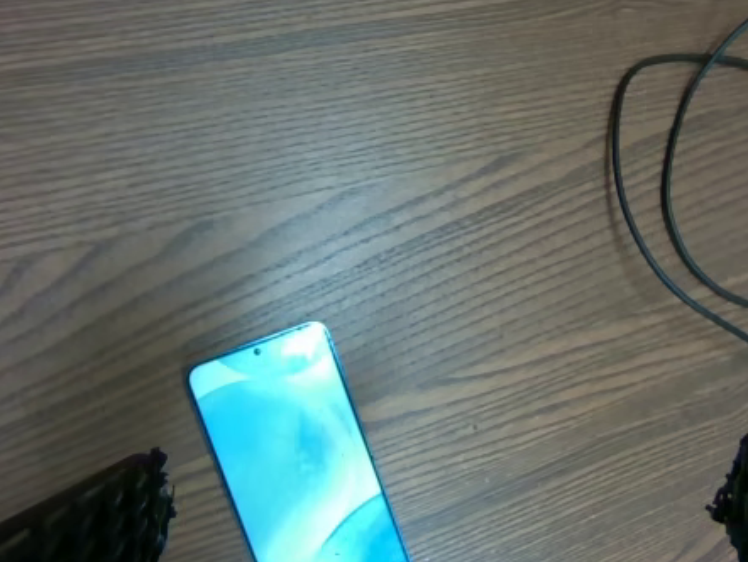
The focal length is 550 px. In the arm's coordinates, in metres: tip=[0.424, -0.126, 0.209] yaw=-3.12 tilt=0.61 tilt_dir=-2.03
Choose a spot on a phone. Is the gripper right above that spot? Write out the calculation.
Phone: at (273, 407)
Where the gripper would land: (307, 382)
Error right in the picture: about -0.017 m
Error up in the picture: about -0.012 m
Picture right, in the arm's axes = (cos(yaw), sin(yaw)) = (cos(-3.12), sin(-3.12)) = (-1.000, -0.022)
Picture up, in the arm's axes = (-sin(yaw), cos(yaw)) = (0.022, -1.000)
Move = error right * picture right + error up * picture up = -0.017 * (-1.000, -0.022) + (-0.012) * (0.022, -1.000) = (0.017, 0.012) m
New position = tip + move = (0.424, -0.126) + (0.017, 0.012) = (0.441, -0.114) m
Length of the move = sqrt(0.017^2 + 0.012^2) = 0.021 m
Lined up (within 0.02 m)? 0.021 >= 0.02, so no
